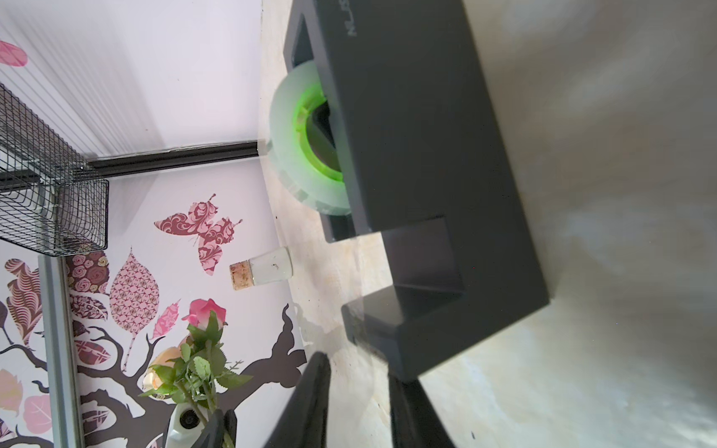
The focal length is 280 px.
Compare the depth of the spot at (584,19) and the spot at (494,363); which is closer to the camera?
The spot at (584,19)
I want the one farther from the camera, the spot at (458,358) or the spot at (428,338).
The spot at (458,358)
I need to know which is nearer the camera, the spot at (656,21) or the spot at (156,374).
The spot at (656,21)
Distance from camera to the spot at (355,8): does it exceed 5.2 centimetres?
Yes
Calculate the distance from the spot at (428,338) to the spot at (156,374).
41.9 centimetres
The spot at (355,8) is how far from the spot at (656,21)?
7.0 centimetres
